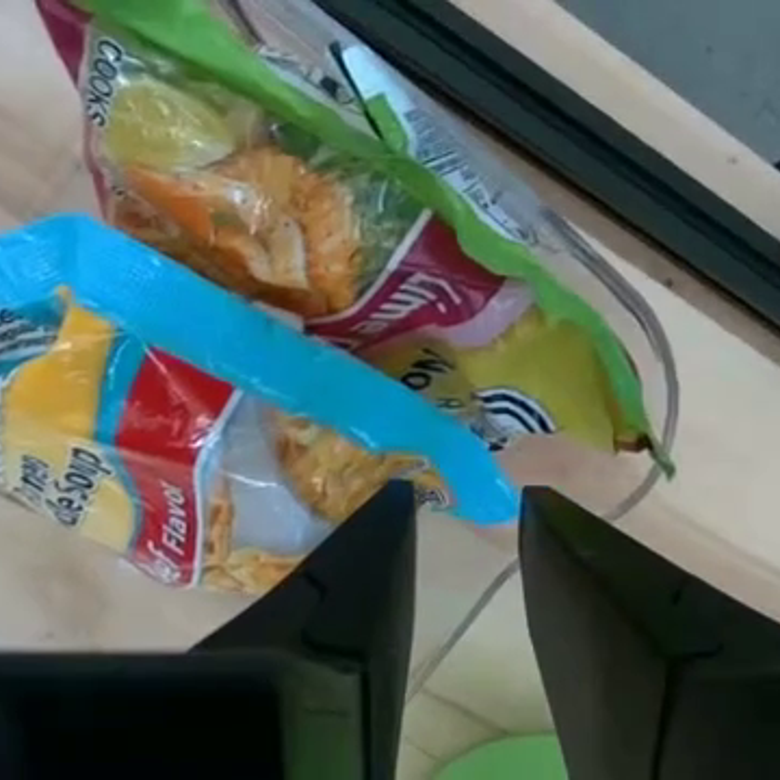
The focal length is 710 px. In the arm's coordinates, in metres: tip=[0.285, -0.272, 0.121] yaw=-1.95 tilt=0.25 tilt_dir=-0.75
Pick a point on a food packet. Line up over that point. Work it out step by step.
Food packet: pixel (267, 174)
Spot straight below the gripper: (453, 479)
Offset right in the image: about -0.032 m
Offset up in the image: about 0.052 m
Image right, in the arm's axes = (cos(yaw), sin(yaw)) = (cos(-1.95), sin(-1.95)) = (-0.370, -0.929)
Image up, in the arm's axes = (-sin(yaw), cos(yaw)) = (0.929, -0.370)
Move = offset right * image right + offset up * image up = -0.032 * (-0.370, -0.929) + 0.052 * (0.929, -0.370) = (0.060, 0.010) m
New position = tip + move = (0.285, -0.272) + (0.060, 0.010) = (0.345, -0.262) m
Distance to move = sqrt(0.060^2 + 0.010^2) = 0.061 m
Lined up before moving (within 0.02 m)? 0.061 >= 0.02, so no
